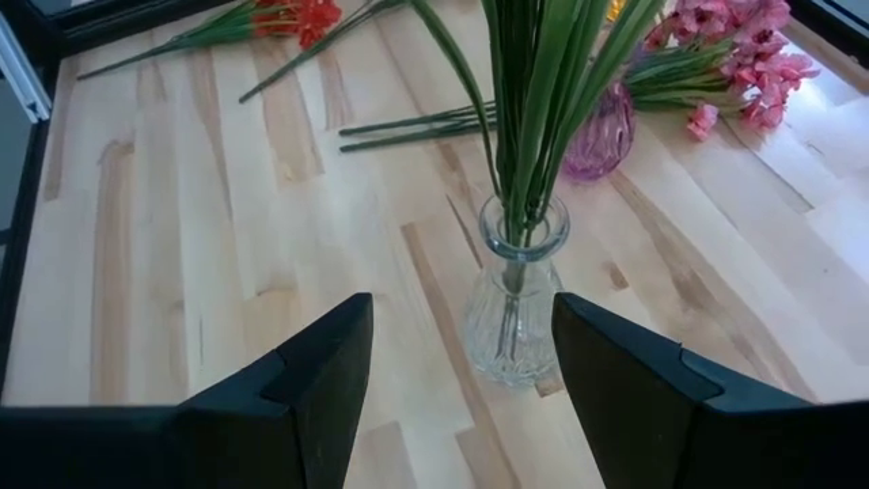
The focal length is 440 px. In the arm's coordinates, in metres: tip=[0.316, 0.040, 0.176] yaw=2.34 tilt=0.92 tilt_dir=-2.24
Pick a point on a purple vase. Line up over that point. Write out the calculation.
Purple vase: at (599, 148)
Where the gripper would land: (506, 430)
Gap right in the picture ≈ 0.084 m
Gap up in the picture ≈ 0.183 m
Picture right, in the arm's axes = (cos(yaw), sin(yaw)) = (cos(2.34), sin(2.34)) = (-0.696, 0.718)
Picture up, in the arm's axes = (-sin(yaw), cos(yaw)) = (-0.718, -0.696)
Move = gap right * picture right + gap up * picture up = 0.084 * (-0.696, 0.718) + 0.183 * (-0.718, -0.696) = (-0.190, -0.067) m
Goal = tip + move = (0.316, 0.040) + (-0.190, -0.067) = (0.126, -0.027) m
Length of the move = sqrt((-0.190)^2 + (-0.067)^2) = 0.201 m
Lined up already (within 0.02 m)? 0.201 >= 0.02, so no
